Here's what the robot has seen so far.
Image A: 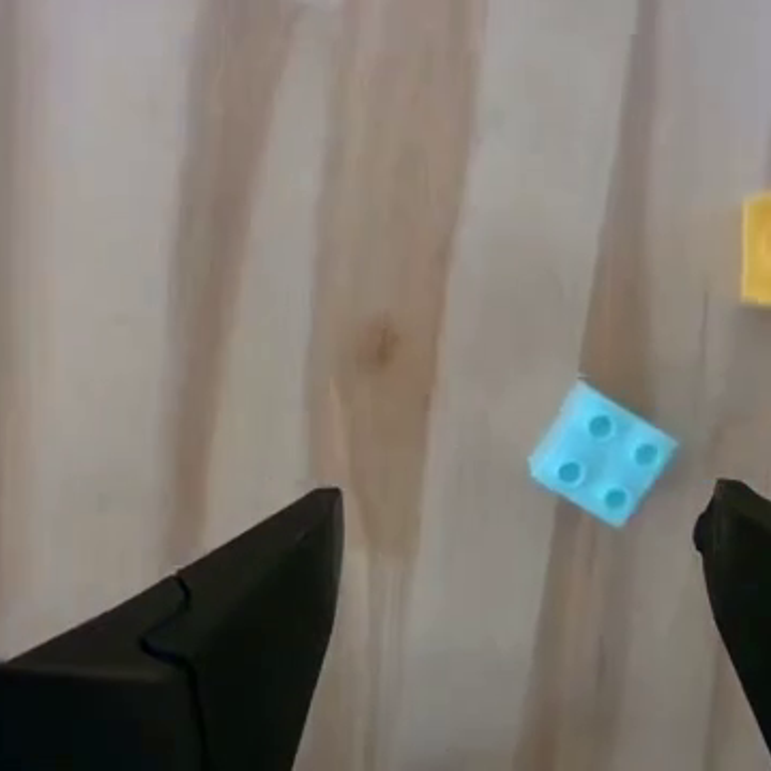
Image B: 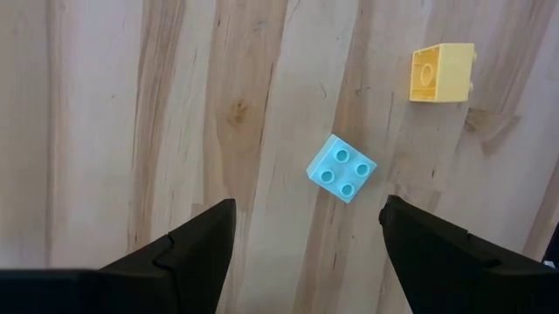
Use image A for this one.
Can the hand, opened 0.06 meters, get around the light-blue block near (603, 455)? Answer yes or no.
yes

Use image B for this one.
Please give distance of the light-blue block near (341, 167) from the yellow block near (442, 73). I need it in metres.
0.078 meters

